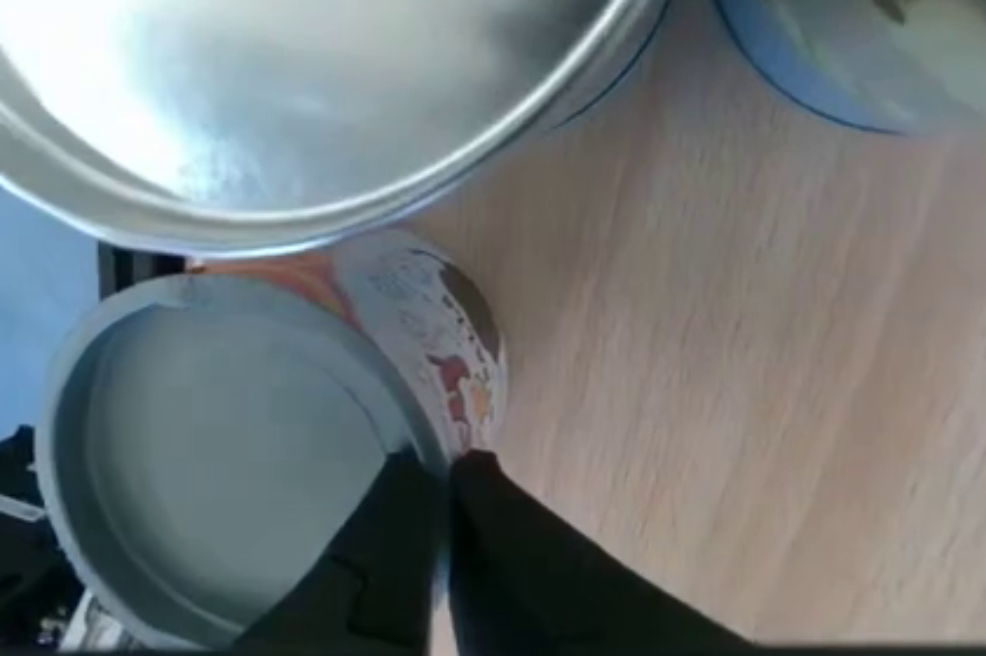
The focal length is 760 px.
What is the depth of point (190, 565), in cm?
12.5
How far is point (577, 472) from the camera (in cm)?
15.9
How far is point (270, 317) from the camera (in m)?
0.104
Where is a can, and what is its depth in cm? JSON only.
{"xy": [251, 373], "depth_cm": 11.2}
